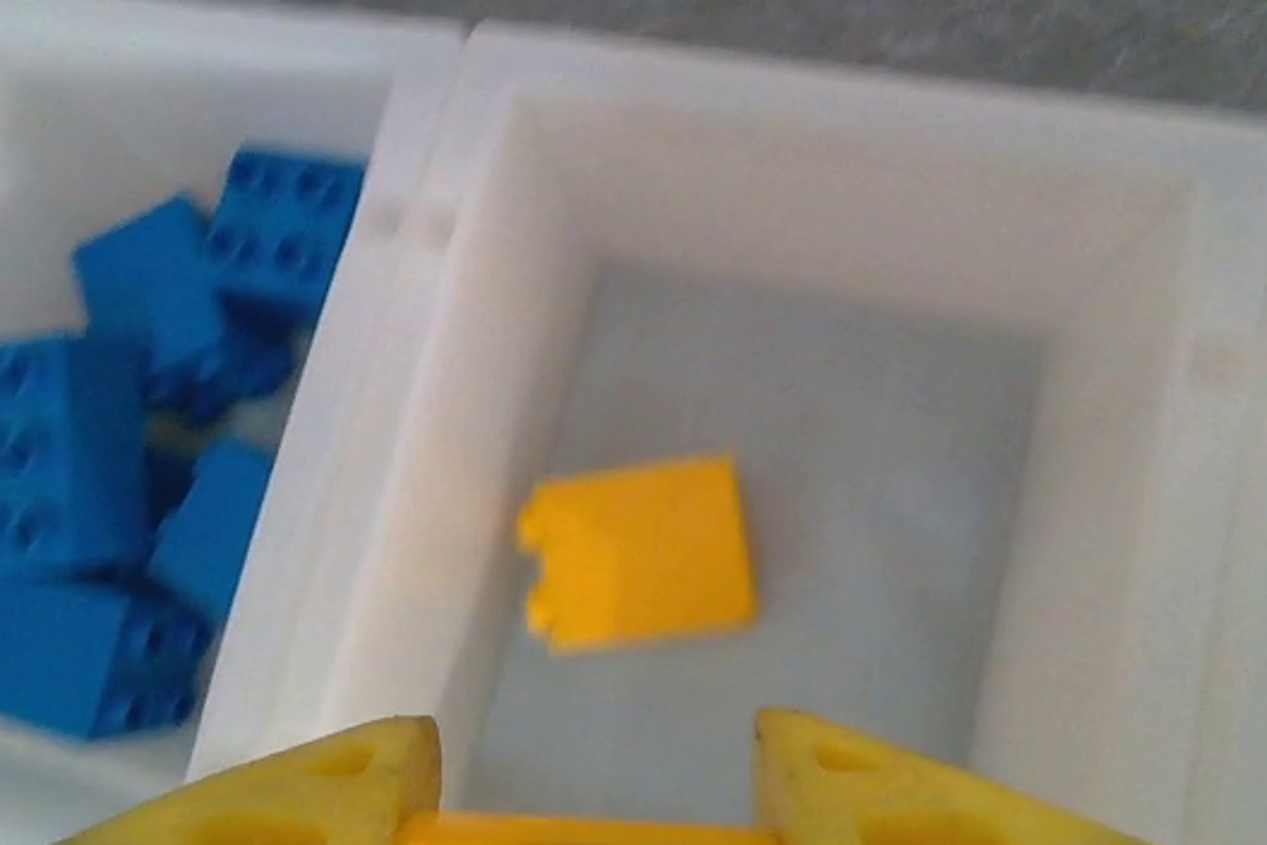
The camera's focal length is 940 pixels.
### Does the yellow-orange lego located at <641, 548> have a width above 0.08 m?
A. No B. Yes
A

### Which horizontal direction in the frame leads the blue studded plastic brick located at <87, 661> to the yellow-orange lego located at <641, 548>?
A. left B. right
B

